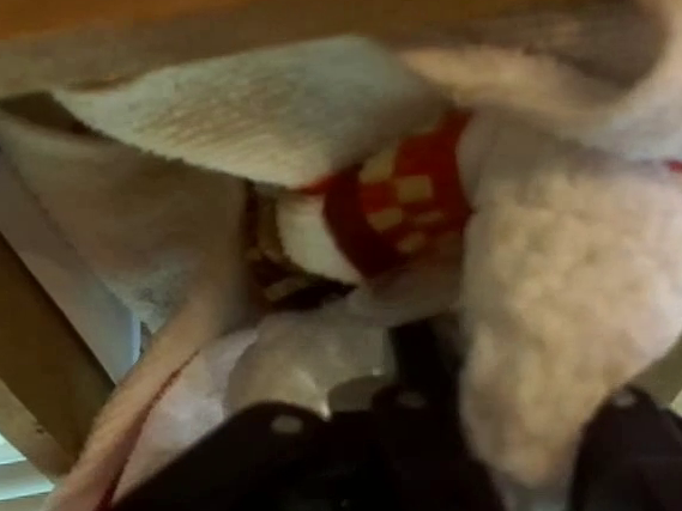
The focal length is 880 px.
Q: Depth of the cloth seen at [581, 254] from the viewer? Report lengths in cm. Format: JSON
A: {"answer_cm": 12.3}
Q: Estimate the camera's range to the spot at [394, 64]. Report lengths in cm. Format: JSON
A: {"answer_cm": 12.1}
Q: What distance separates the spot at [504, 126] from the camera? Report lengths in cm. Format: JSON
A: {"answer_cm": 12.8}
